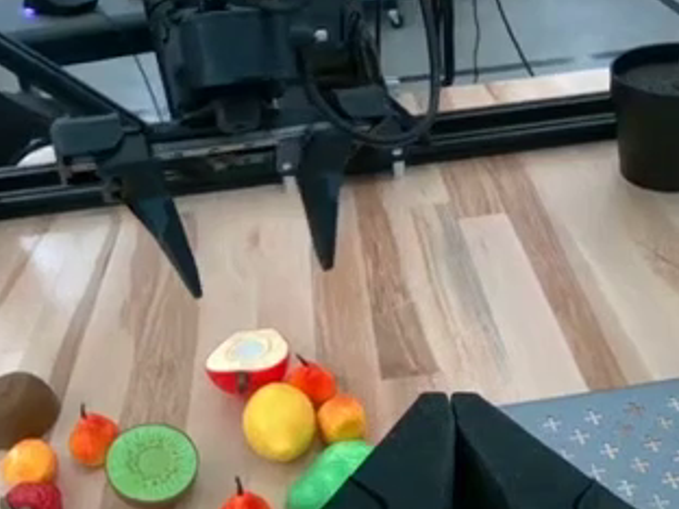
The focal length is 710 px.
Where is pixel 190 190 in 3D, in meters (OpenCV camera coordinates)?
(-0.146, -0.063, 0.717)

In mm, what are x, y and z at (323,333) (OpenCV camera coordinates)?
(-11, 59, 523)

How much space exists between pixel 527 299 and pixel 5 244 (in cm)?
48.2

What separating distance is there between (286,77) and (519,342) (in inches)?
9.91

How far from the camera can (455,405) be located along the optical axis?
0.096 meters

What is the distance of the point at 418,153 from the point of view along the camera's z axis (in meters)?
0.711

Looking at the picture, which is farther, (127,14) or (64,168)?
(127,14)

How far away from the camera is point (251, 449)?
441 millimetres

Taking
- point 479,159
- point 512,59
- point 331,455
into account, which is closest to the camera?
point 331,455

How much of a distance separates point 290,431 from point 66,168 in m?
0.187

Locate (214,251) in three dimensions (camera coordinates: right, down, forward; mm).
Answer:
(-109, -2, 632)

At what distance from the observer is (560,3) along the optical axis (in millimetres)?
3795

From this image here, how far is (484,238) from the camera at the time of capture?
599 millimetres

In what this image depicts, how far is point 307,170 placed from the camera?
40.8 centimetres

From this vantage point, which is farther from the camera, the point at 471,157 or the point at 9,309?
the point at 471,157

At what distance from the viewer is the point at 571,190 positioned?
2.117 feet

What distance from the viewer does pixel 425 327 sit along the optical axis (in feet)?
1.686

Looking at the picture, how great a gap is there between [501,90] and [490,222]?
0.265 m

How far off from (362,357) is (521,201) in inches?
9.51

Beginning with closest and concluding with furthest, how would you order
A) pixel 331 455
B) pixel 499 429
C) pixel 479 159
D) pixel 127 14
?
pixel 499 429 < pixel 331 455 < pixel 479 159 < pixel 127 14

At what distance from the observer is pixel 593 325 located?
19.46 inches

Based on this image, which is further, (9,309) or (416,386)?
(9,309)

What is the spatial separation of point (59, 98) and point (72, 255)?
13.9 cm
